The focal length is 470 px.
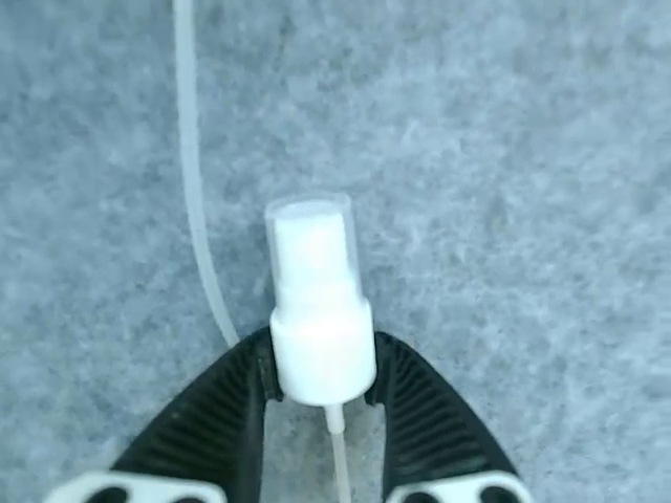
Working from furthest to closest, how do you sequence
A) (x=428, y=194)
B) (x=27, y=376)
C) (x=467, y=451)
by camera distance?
1. (x=27, y=376)
2. (x=428, y=194)
3. (x=467, y=451)

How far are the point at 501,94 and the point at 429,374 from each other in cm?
6.1

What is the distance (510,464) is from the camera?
0.081 m

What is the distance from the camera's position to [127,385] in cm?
12.6

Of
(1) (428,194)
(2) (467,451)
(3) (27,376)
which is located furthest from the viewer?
(3) (27,376)

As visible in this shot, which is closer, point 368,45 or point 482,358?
point 368,45

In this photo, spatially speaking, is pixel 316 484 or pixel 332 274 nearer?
pixel 332 274

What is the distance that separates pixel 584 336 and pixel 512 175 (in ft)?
0.152

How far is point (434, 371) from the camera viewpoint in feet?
0.339

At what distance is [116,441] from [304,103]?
0.350ft

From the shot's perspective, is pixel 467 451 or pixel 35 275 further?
pixel 35 275

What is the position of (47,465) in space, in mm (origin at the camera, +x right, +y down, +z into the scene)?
(-87, 62, 137)

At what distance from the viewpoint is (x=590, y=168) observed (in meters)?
0.102

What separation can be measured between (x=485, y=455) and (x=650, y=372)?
6.6cm

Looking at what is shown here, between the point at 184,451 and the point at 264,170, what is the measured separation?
0.058 m

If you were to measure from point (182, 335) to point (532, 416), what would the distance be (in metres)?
0.094

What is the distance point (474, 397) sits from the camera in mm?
125

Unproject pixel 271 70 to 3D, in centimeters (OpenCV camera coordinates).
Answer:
(-1.6, -3.7, 9.7)

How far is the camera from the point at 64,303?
0.117 metres

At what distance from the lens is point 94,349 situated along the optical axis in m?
0.122

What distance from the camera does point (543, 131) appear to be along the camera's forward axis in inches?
3.93

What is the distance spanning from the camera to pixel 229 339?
0.120m

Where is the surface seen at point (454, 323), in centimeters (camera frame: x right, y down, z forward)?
(2.6, 1.8, 11.7)
